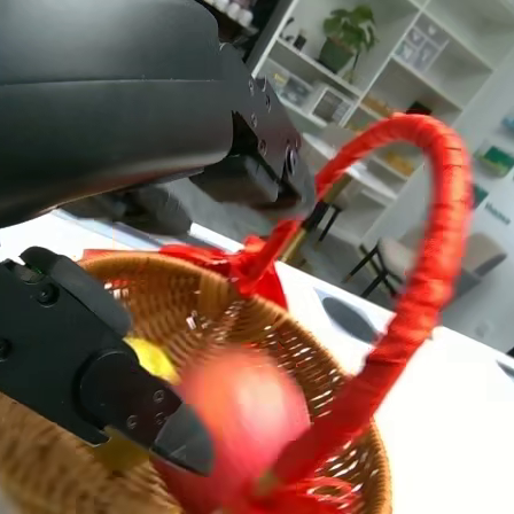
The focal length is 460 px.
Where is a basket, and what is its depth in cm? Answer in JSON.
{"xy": [80, 505], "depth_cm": 14.2}
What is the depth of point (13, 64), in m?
0.059
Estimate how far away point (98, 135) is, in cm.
6.8
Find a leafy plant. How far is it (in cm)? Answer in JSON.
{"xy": [349, 28], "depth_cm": 326.8}
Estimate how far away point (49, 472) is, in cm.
14.5
